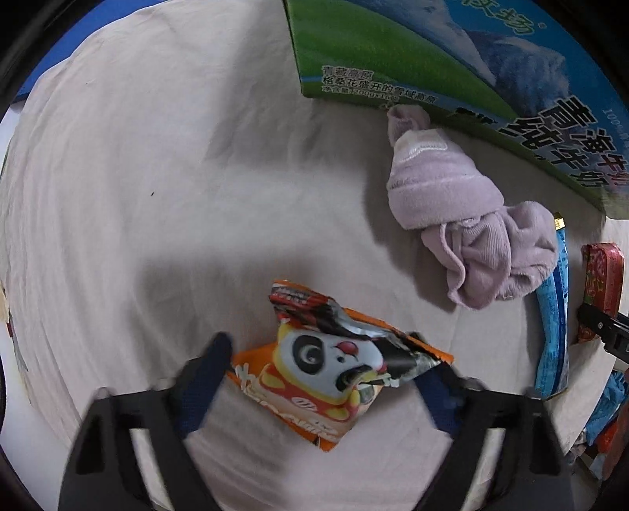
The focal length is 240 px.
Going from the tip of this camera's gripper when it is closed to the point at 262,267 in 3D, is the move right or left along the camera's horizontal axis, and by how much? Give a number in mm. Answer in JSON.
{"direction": "left", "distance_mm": 24}

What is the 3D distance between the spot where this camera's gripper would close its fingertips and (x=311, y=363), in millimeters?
54

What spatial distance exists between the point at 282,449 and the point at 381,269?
11.4 centimetres

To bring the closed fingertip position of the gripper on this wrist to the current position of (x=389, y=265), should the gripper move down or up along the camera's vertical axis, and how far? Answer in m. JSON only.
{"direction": "up", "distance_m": 0.035}

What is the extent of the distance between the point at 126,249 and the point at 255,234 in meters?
0.079

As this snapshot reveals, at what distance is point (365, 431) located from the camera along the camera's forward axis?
0.353ft

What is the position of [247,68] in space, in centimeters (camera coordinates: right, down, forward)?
(-3.9, -10.9, 9.6)

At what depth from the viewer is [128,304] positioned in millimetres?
105

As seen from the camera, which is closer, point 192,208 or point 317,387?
point 317,387

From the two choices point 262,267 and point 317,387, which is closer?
point 317,387

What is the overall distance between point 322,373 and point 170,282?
0.085 meters

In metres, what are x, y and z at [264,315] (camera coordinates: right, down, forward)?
(-0.024, 0.022, 0.105)

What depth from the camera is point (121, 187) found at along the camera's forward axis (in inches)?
3.98

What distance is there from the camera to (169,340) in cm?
10.6

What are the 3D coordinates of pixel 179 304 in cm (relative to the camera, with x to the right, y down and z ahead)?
(-6.9, 1.9, 10.5)

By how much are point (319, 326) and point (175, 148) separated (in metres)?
0.114

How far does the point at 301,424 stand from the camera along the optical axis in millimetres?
83

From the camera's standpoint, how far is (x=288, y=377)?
0.080 metres

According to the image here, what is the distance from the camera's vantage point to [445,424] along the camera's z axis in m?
0.063

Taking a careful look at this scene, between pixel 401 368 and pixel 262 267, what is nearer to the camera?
pixel 401 368

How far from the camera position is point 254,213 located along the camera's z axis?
0.335 feet

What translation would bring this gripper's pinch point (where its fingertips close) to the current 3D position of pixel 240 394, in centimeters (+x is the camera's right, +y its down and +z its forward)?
(-4.0, 3.2, -2.3)

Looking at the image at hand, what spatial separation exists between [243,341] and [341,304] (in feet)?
0.161

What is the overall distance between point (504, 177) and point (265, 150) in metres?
0.129

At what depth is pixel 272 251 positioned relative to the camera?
4.06 inches
